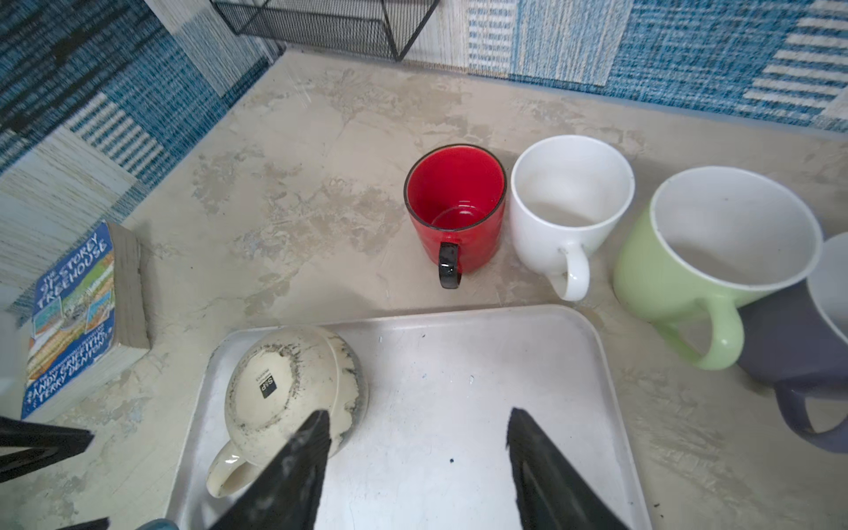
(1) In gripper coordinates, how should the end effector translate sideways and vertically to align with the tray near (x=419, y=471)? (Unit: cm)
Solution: 0.2 centimeters to the right, 16.5 centimeters down
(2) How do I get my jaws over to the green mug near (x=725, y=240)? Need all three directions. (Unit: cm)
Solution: 22.7 centimeters to the right, 0.3 centimeters up, 13.7 centimeters forward
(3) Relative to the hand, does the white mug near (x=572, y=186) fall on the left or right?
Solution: right
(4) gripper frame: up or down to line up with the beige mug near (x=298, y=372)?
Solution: down
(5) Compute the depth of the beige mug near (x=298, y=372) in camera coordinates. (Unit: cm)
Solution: ~20.5 centimeters
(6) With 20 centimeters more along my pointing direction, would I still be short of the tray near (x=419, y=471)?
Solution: no
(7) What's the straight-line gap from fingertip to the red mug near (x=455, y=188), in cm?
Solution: ~25.3 centimeters
